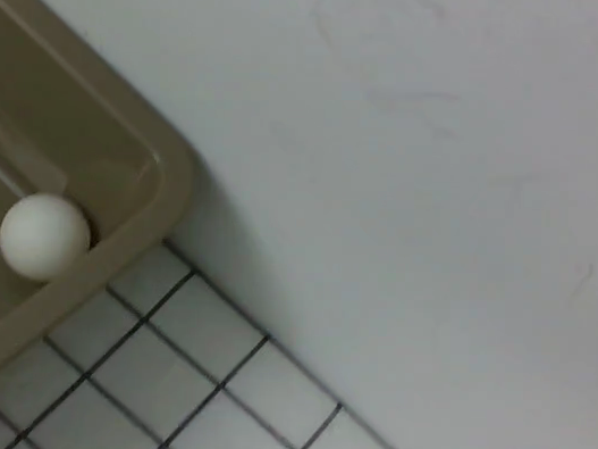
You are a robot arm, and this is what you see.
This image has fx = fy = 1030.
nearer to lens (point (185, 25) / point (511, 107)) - point (511, 107)
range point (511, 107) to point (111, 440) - 24.6 cm
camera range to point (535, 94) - 28.1 cm
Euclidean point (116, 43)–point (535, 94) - 19.2 cm
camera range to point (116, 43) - 41.2 cm
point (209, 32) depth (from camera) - 36.3 cm
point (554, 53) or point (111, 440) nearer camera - point (554, 53)
